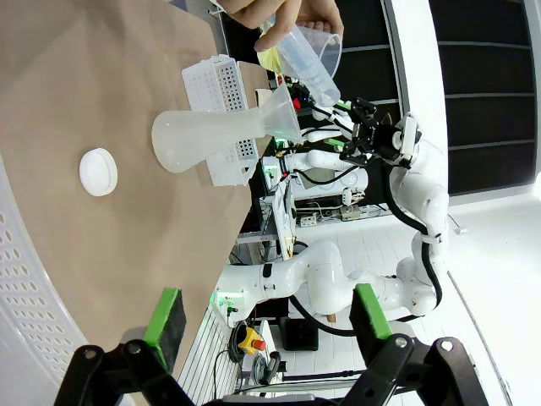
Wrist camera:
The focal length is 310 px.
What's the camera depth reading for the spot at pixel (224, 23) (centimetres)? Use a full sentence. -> From the lens, the spot at pixel (224, 23) is about 377.8 centimeters away.
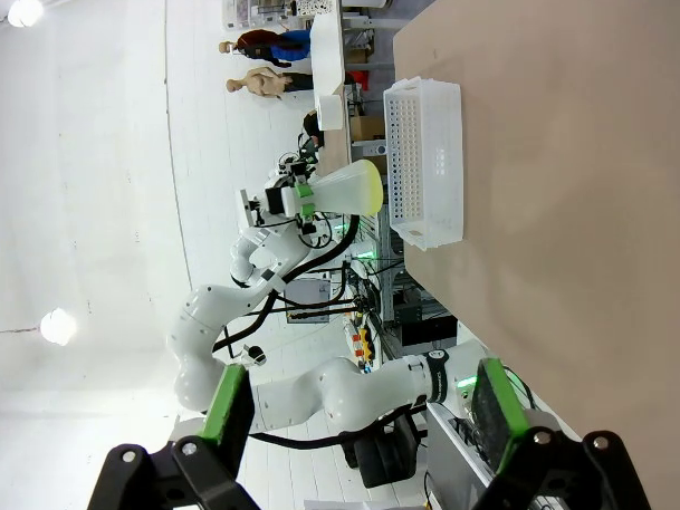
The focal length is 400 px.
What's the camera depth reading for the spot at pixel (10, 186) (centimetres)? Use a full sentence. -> From the lens, the spot at pixel (10, 186) is about 356.9 centimeters away.
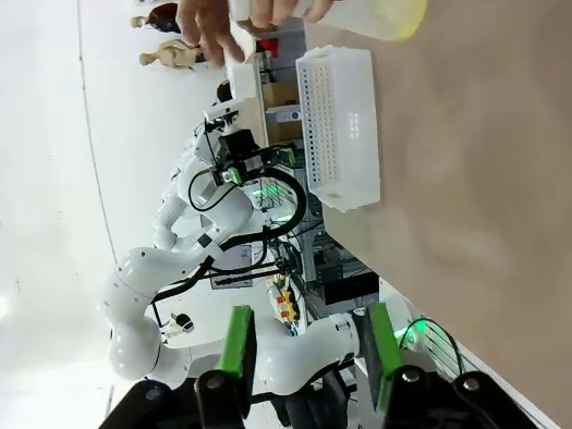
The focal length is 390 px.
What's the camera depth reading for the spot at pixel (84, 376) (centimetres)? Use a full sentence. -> From the lens, the spot at pixel (84, 376) is about 362.8 centimeters away.
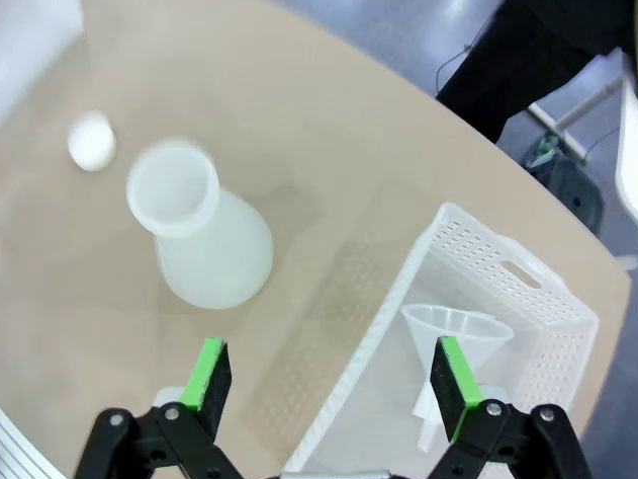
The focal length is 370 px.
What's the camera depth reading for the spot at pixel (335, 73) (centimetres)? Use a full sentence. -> From the lens, the spot at pixel (335, 73) is about 40.1 centimeters away.
